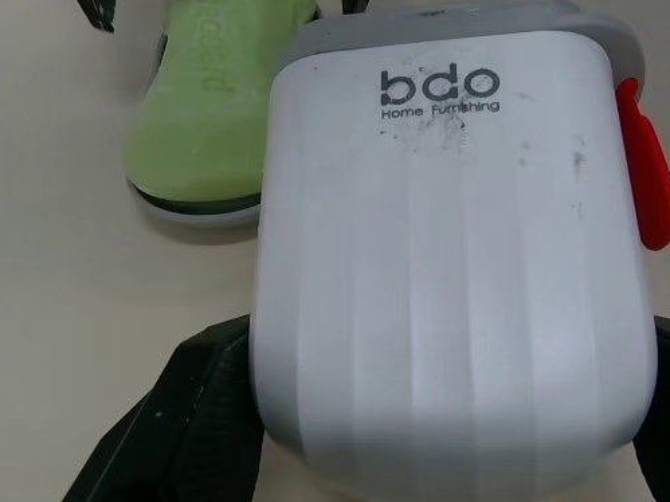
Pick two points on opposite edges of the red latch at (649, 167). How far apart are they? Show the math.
Actual size ≈ 3.1 cm
Opposite edges: (634, 79), (664, 246)
Size in pixels = sqrt((664 - 634)^2 + (246 - 79)^2) = 170 px
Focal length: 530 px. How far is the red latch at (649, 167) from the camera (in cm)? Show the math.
Distance from the camera = focal length * actual size / size in pixels = 530 * 3.1 / 170 = 9.7 cm
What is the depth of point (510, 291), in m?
0.069
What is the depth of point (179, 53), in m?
0.141
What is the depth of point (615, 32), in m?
0.090
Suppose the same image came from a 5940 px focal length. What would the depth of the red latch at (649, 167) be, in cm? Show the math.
Distance from the camera = focal length * actual size / size in pixels = 5940 * 3.1 / 170 = 108.3 cm
